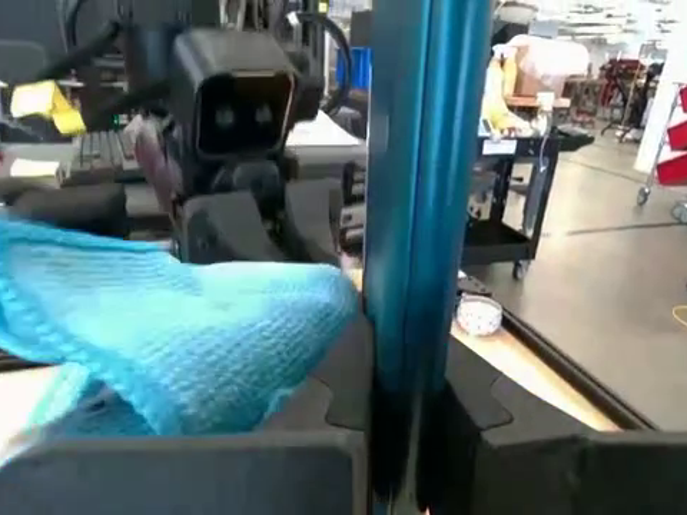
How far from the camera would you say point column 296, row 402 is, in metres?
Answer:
0.064 m
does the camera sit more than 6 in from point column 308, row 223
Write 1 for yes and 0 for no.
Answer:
1
